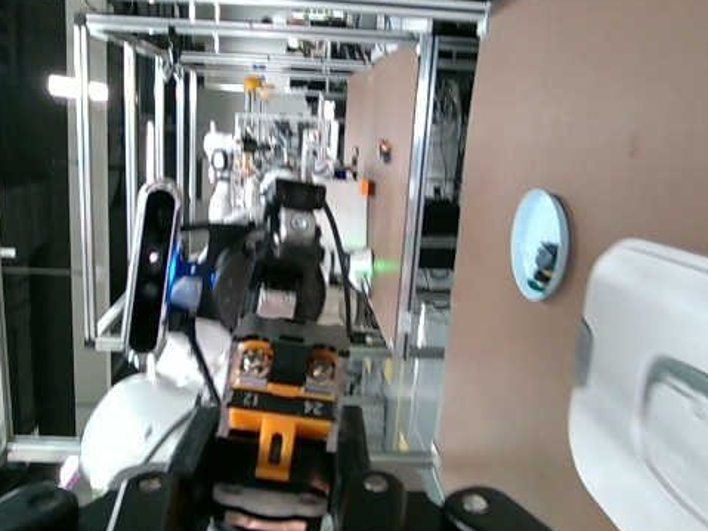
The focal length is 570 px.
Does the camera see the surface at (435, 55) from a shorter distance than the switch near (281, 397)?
No
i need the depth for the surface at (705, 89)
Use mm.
612 mm or so.
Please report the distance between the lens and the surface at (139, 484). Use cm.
It's roughly 11.7 cm from the lens.
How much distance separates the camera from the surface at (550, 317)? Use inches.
Somewhere near 37.5 in.
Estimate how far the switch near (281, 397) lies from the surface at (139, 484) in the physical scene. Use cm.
They're about 3.8 cm apart.
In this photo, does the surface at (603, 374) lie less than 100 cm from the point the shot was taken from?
Yes
